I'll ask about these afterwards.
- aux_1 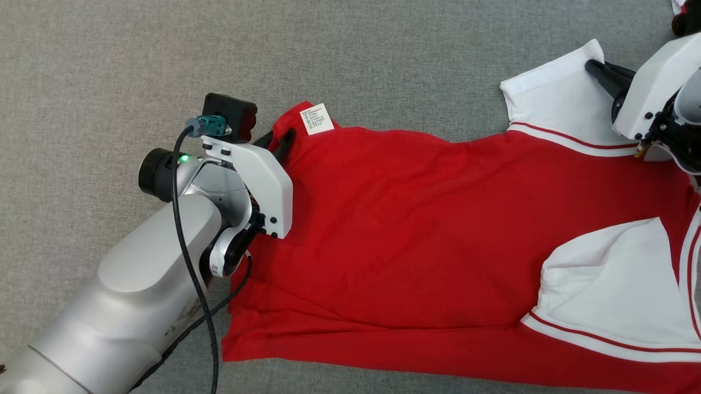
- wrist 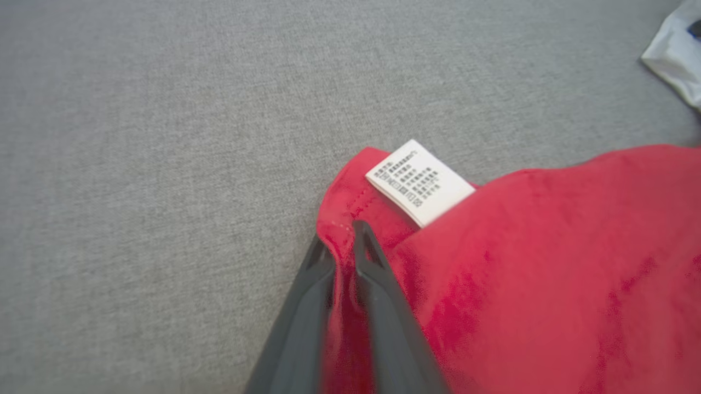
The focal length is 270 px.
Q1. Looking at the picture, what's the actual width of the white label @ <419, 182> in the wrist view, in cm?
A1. 3.1

